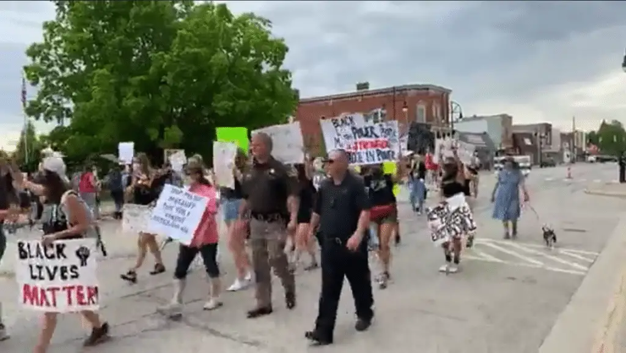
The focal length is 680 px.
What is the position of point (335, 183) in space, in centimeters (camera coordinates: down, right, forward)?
(6, 21, 614)

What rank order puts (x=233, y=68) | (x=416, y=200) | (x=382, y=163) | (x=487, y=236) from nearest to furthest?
1. (x=382, y=163)
2. (x=487, y=236)
3. (x=416, y=200)
4. (x=233, y=68)

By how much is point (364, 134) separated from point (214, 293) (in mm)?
2991

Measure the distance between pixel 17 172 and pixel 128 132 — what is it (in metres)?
24.9

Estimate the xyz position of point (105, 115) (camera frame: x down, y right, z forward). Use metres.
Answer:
(-2.62, -8.88, 29.17)

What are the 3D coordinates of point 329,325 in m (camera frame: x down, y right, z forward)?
(1.30, 0.15, 5.92)

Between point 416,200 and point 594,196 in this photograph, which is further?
point 594,196

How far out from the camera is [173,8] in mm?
34562

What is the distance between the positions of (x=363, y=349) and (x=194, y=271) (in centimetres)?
447

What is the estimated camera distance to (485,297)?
782 cm

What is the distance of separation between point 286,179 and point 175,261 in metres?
4.67

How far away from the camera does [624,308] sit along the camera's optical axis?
20.8 feet

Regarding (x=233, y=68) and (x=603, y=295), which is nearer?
(x=603, y=295)

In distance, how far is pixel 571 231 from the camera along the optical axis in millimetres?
14461

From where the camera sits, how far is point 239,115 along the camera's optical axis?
3103 centimetres

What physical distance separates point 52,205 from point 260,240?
81.7 inches

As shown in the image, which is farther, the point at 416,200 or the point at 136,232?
the point at 416,200

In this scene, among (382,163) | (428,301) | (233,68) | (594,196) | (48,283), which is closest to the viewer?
(48,283)

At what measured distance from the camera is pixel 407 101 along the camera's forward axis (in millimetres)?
64000

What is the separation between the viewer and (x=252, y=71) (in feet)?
107

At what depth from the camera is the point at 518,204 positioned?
41.9 ft

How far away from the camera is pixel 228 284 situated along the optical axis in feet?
29.0

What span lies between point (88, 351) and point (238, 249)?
2866 millimetres
